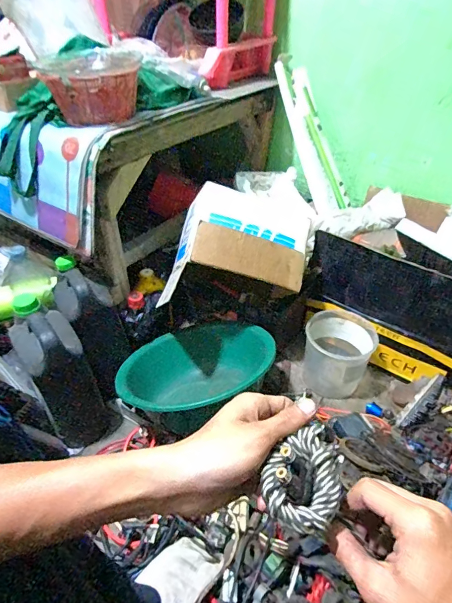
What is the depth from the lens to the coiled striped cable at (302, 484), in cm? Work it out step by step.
Opposite edges: (314, 420), (314, 534)
Actual size parallel to the image plane ≈ 8.3 cm
Apparent size = 534 - 420 = 114 px
Focal length ≈ 380 px
Distance = focal length * actual size / apparent size = 380 * 8.3 / 114 = 27.7 cm
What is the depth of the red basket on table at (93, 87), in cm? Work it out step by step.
Opposite edges: (33, 67), (139, 67)
Actual size parallel to the image plane ≈ 21.5 cm
Apparent size = 139 - 33 = 106 px
Distance = focal length * actual size / apparent size = 380 * 21.5 / 106 = 77.1 cm
